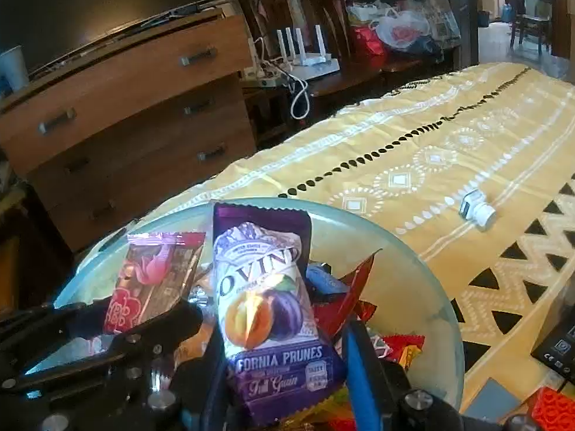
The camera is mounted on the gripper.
Grasp planning: width of the purple prune packet seen at (x=285, y=369)? 28 millimetres
Tell me the distance between the camera and the yellow bedspread seen at (x=551, y=155). 556 millimetres
What's the camera's distance to the purple prune packet seen at (x=285, y=369)? 99 millimetres
